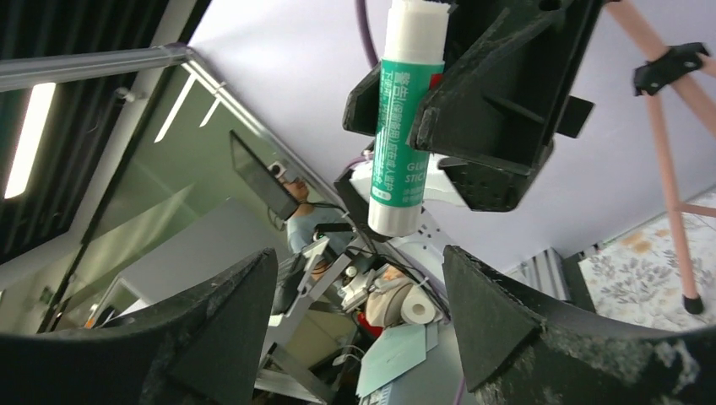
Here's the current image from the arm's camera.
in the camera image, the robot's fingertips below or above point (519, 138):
Below.
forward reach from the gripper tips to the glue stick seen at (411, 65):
0.019 m.
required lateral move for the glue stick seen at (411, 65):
Right.
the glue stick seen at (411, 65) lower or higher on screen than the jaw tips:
Higher.
